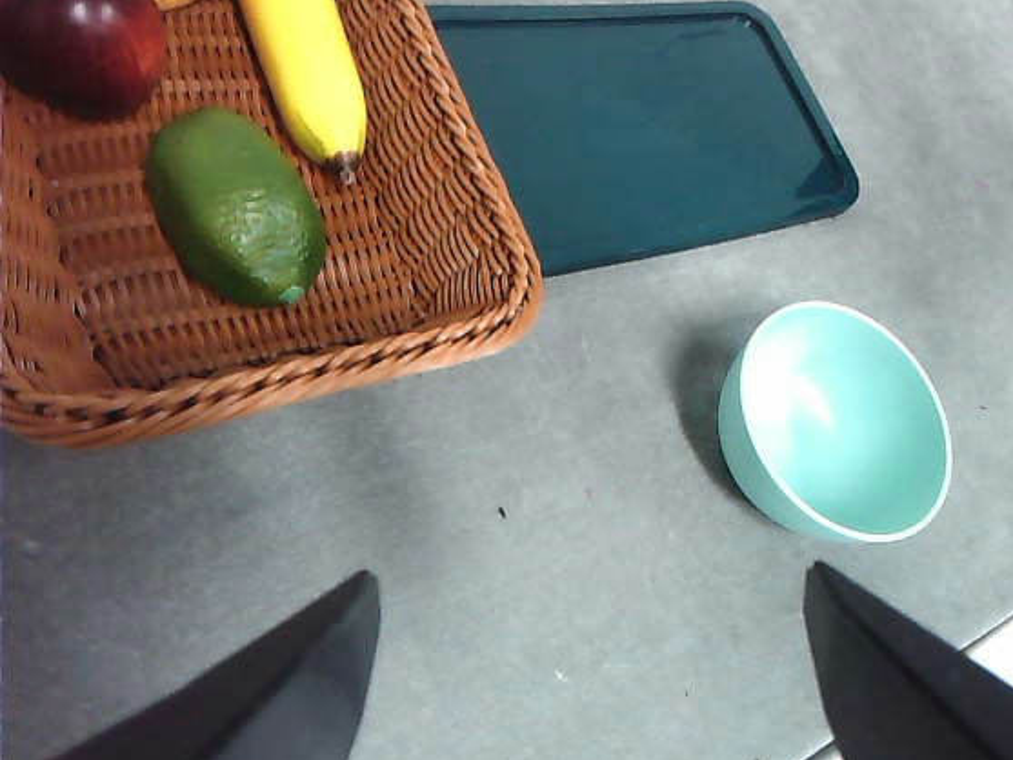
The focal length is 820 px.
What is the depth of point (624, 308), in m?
0.434
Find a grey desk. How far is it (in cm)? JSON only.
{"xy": [548, 555], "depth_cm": 36.4}
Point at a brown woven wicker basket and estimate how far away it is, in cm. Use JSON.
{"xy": [439, 302], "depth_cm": 37.0}
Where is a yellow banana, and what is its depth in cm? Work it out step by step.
Position in the image: (299, 50)
Endpoints: (266, 77), (349, 50)
Span in pixels = sqrt((349 - 266)^2 + (77 - 50)^2) = 87 px
Physical span: about 3.7 cm
Distance from the camera = focal length * physical span / span in pixels = 820 * 3.7 / 87 = 34.9 cm
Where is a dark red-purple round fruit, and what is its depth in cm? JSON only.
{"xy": [77, 28], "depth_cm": 30.0}
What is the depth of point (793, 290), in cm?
49.2
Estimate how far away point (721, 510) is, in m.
0.412
